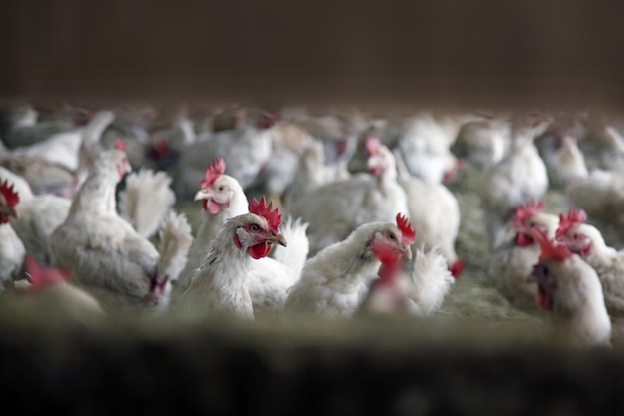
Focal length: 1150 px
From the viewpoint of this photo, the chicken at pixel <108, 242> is 2.58 metres away.
